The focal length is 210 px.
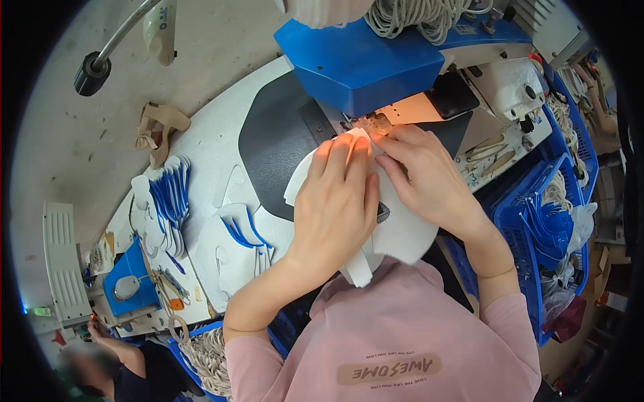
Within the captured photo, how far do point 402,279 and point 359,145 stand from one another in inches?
10.46

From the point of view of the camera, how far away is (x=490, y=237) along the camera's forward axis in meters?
0.179

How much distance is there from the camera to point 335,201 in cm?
17.9

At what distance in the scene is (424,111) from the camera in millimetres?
218

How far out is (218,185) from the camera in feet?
1.479

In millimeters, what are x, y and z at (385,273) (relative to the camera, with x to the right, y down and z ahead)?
(124, 132, 404)

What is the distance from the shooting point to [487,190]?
0.710 meters

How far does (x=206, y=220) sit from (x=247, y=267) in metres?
0.164

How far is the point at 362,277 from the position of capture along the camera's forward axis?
0.762 ft

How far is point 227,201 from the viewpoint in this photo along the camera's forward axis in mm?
444

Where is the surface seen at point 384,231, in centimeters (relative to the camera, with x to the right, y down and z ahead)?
(6.7, 2.4, 22.6)

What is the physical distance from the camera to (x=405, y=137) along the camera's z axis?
0.595ft

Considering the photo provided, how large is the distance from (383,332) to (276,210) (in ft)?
0.669

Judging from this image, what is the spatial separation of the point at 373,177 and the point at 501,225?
1.805 feet

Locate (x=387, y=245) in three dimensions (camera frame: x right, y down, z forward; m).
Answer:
(0.074, 0.042, 0.234)

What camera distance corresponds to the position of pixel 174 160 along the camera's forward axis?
0.448 meters
